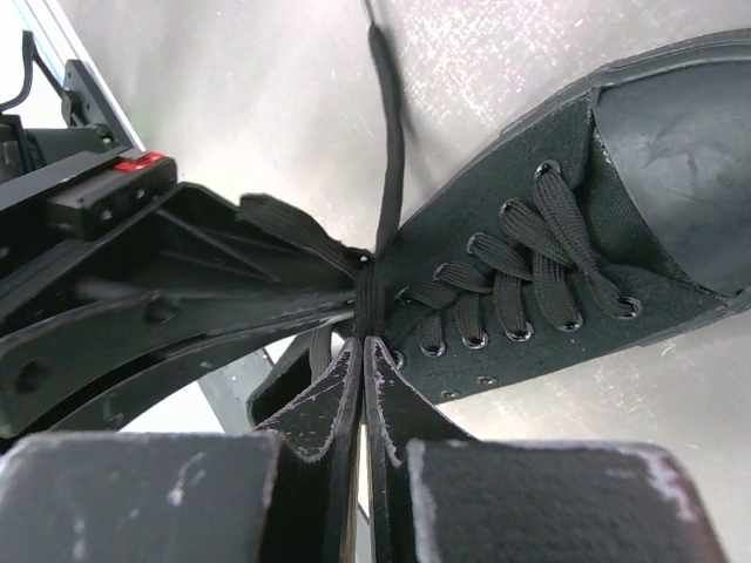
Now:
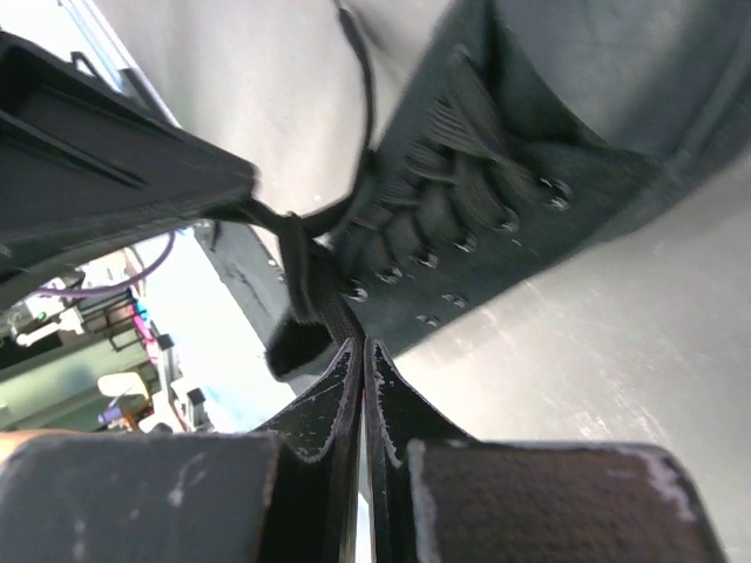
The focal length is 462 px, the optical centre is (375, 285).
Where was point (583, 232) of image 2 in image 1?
[634, 340]
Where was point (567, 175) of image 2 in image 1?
[646, 297]
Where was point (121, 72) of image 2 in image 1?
[67, 62]
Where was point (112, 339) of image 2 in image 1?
out of view
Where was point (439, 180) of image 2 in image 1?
[512, 275]
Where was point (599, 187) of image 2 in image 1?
[668, 310]
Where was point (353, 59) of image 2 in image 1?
[385, 124]
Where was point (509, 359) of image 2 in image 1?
[498, 427]
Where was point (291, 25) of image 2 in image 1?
[317, 75]
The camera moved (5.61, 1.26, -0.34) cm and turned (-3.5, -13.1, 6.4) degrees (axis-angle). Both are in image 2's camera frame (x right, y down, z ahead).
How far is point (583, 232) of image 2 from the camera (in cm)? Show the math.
In image 1: (634, 340)
Lens distortion: small
With the camera's turn undone = (634, 340) rotated by (3.5, 13.1, -6.4) degrees = (799, 278)
Shift in x = 799 − 583 = 216 px
Pixels from centre = 799 − 375 = 424 px
Depth = (focal length × move right − pixels from centre × move ahead) / shift = (462 × 5.61 − 424 × (-0.34)) / 216 = (2591.82 − (-144.16)) / 216 = 2735.98 / 216 = 12.7 cm
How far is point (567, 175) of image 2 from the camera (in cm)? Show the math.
In image 1: (646, 297)
Lens distortion: small
With the camera's turn undone = (646, 297) rotated by (3.5, 13.1, -6.4) degrees = (812, 226)
Shift in x = 812 − 567 = 245 px
Pixels from centre = 812 − 375 = 437 px
Depth = (focal length × move right − pixels from centre × move ahead) / shift = (462 × 5.61 − 437 × (-0.34)) / 245 = (2591.82 − (-148.58)) / 245 = 2740.4 / 245 = 11.2 cm
